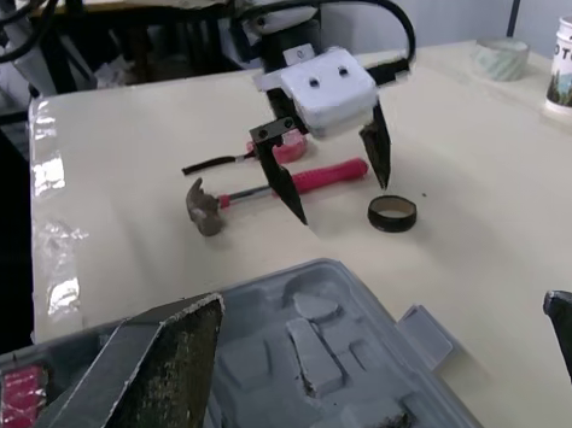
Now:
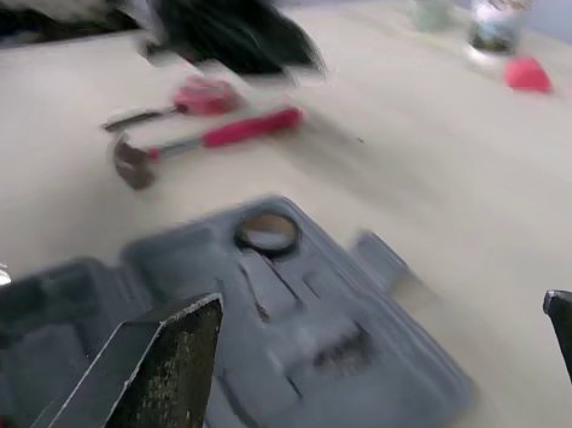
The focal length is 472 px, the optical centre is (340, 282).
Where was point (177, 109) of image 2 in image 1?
[250, 155]
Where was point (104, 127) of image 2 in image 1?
[183, 170]
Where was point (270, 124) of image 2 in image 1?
[336, 175]
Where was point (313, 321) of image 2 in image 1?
[359, 397]
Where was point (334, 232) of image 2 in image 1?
[389, 297]
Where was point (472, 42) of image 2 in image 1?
[547, 95]
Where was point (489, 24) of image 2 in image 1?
[565, 76]
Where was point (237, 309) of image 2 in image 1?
[282, 378]
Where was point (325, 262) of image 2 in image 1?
[377, 332]
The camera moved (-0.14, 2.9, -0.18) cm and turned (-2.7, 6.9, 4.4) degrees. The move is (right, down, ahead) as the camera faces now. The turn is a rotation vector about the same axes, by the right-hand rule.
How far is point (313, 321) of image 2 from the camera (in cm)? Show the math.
In image 1: (359, 397)
Lens distortion: small
Without the rotation = (359, 397) rotated by (2.7, -6.9, -4.4) degrees = (310, 374)
Parallax in y = 374 - 321 = 53 px
Pixels from centre = 374 - 282 = 92 px
Depth = (focal length * move down - pixels from centre * move ahead) / parallax = (472 * 2.9 - 92 * (-0.18)) / 53 = (1368.8 - (-16.56)) / 53 = 1385.36 / 53 = 26.1 cm
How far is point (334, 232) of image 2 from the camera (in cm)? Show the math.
In image 1: (389, 297)
Lens distortion: small
Without the rotation = (389, 297) rotated by (2.7, -6.9, -4.4) degrees = (332, 273)
Parallax in y = 273 - 232 = 41 px
Pixels from centre = 273 - 282 = -9 px
Depth = (focal length * move down - pixels from centre * move ahead) / parallax = (472 * 2.9 - (-9) * (-0.18)) / 41 = (1368.8 - 1.62) / 41 = 1367.18 / 41 = 33.3 cm
